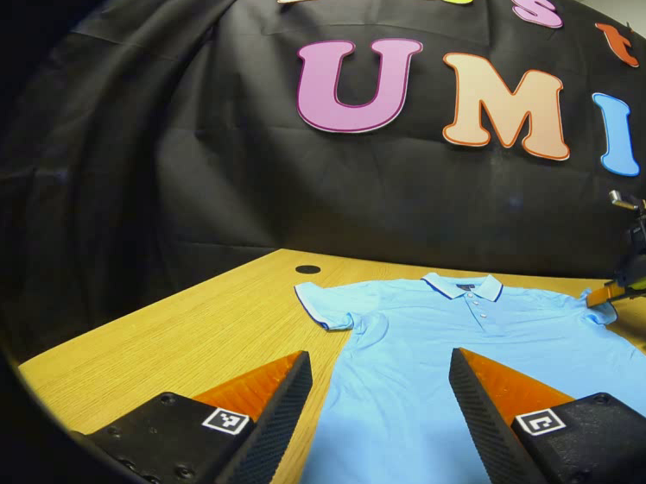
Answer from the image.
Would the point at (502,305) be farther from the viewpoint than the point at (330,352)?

yes

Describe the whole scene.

A light blue collared shirt lies on a wood-coloured table in front of a black backdrop decorated with large colourful letters. Two black and orange gripper fingers with small square markers reach in from the bottom, and part of another device is visible at the right edge.

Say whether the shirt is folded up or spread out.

The shirt is spread out flat.

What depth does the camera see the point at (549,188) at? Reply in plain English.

Its depth is about 478 millimetres.

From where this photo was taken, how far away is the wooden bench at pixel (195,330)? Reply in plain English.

316 millimetres, roughly.

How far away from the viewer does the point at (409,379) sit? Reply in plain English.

I'd estimate 238 millimetres.

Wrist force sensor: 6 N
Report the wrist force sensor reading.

6 N

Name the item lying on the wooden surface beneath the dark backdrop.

A light blue polo shirt

